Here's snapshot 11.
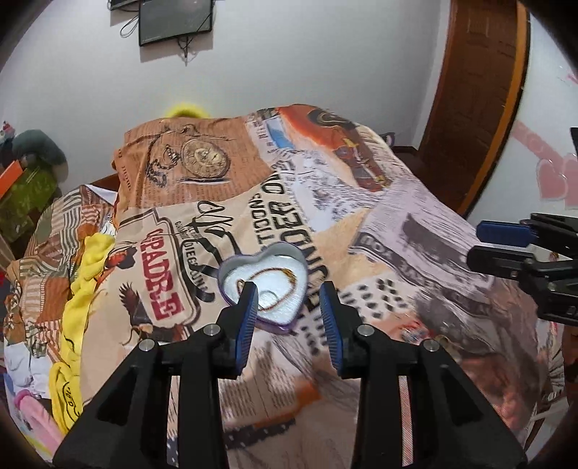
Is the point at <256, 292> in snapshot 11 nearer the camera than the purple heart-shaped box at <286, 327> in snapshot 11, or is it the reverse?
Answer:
The point at <256, 292> in snapshot 11.
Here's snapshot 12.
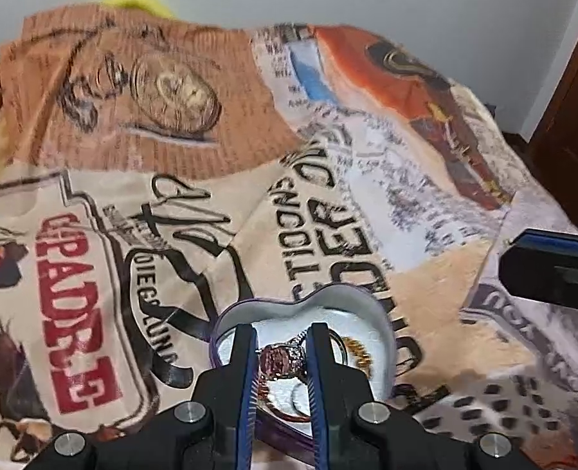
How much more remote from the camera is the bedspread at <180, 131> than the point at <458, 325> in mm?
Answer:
220 millimetres.
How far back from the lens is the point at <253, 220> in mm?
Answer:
279 millimetres.
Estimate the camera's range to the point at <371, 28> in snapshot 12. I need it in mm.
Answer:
1351 millimetres.
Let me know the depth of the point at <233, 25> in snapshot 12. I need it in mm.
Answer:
1210 millimetres.
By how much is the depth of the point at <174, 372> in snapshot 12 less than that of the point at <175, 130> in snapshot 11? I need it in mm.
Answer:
264 millimetres.
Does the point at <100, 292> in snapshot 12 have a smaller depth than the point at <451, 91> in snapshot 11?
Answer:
Yes.
